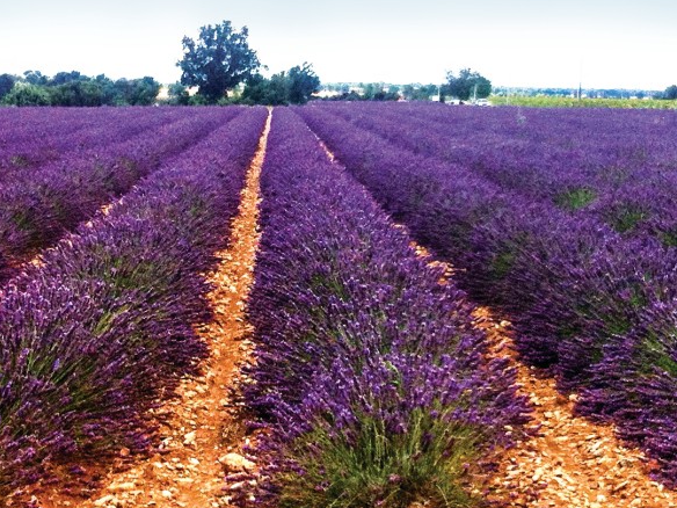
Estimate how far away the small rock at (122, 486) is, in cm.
290.8
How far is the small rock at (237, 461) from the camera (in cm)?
314.6
